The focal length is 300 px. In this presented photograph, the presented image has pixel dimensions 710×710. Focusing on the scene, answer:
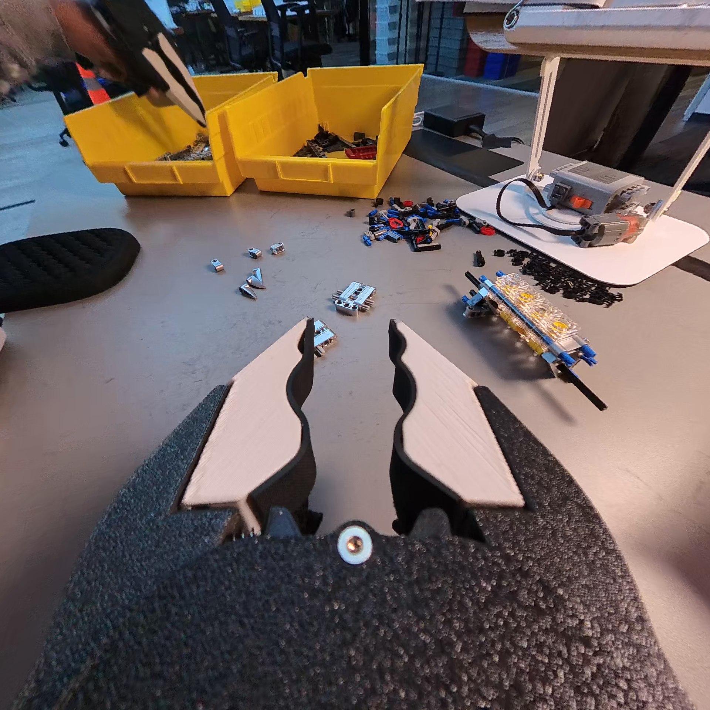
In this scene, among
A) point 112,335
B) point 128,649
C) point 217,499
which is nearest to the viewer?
point 128,649

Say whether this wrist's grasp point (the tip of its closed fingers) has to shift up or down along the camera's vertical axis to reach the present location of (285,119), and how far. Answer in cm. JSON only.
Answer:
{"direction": "up", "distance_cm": 37.7}

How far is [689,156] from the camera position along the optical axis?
1.997m

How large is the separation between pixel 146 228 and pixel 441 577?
507 mm

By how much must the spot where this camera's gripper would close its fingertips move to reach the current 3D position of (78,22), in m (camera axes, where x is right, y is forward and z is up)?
(-0.336, 0.210, 0.390)

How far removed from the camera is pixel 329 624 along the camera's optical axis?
43 millimetres

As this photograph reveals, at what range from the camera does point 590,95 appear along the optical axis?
5.718 ft

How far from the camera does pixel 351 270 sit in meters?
0.315

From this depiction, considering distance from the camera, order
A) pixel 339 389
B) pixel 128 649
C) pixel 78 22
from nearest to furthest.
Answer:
pixel 128 649 < pixel 339 389 < pixel 78 22

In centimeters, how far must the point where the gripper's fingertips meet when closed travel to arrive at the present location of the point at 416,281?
16.6

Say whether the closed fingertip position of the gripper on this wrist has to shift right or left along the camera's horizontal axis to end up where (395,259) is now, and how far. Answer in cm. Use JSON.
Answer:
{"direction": "right", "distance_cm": 4.4}

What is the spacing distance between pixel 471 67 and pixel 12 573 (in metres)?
5.973

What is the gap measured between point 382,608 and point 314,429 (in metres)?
0.161

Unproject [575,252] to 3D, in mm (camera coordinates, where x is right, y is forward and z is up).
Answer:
(223, 302, 104)

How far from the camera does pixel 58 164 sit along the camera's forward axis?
8.737 ft

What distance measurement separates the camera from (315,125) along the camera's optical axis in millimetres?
583

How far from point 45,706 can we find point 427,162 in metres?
0.603

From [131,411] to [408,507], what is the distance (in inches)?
8.99

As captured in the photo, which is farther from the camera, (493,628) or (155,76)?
(155,76)

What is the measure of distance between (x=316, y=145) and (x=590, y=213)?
1.446ft

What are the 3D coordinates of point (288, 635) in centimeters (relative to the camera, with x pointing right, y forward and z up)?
(-0.9, 4.2, -4.0)

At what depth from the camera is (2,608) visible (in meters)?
0.149

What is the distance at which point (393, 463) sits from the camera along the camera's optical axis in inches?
3.17

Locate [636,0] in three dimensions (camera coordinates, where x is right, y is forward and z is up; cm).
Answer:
(19.6, 20.7, 24.7)

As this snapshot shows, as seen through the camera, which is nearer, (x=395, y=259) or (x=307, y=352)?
(x=307, y=352)

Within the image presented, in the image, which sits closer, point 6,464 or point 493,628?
point 493,628

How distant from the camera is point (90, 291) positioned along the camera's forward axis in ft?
1.017
